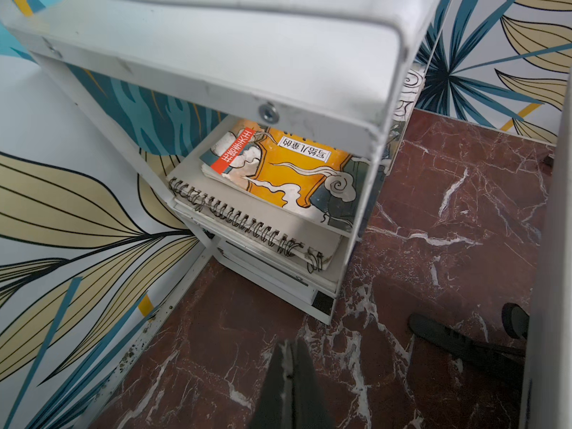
Behind the spiral notebook at (262,222), at a greater camera distance, sits the spot at (517,340), by 102 mm.
The yellow book at (292,166) lies at roughly 244 mm from the camera.
The z-distance from the camera to the white shelf rack at (207,55) is 91 mm.
